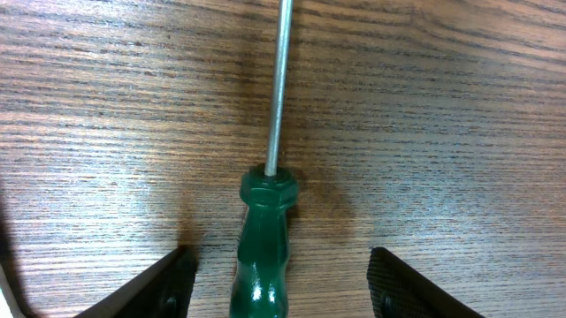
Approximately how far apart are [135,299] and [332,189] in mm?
61

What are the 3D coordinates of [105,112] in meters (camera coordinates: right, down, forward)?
(-0.046, -0.012, 0.074)

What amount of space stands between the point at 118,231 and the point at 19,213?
2.7cm

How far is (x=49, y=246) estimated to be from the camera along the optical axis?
0.290ft

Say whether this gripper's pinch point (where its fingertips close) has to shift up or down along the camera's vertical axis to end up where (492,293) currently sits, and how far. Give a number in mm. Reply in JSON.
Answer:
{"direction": "down", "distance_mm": 26}

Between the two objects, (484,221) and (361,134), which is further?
(484,221)

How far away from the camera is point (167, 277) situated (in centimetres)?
7.5

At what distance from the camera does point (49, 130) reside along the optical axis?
7.4 centimetres

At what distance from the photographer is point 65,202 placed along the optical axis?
8.3 centimetres

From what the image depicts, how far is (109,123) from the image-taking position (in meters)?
0.075

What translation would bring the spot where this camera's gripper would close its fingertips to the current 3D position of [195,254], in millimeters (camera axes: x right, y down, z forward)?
(-29, -2, 2)

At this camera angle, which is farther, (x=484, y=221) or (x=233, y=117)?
(x=484, y=221)

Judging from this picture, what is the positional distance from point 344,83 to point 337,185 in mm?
32

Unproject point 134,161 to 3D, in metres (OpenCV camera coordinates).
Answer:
(-0.042, 0.000, 0.081)

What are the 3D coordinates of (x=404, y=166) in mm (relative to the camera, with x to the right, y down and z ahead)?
(39, 2, 93)

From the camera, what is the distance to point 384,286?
0.082m

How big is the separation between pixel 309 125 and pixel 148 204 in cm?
5.4

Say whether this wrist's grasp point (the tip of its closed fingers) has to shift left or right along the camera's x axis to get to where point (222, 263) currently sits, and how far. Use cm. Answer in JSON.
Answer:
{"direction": "left", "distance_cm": 2.0}

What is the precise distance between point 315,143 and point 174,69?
0.043m

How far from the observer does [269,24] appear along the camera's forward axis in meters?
0.071

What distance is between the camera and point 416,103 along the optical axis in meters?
0.084

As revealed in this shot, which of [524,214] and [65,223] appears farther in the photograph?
[524,214]

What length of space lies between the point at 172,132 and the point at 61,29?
0.033m

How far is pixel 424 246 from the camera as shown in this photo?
0.109 m

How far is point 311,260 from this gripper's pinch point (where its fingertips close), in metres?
0.015
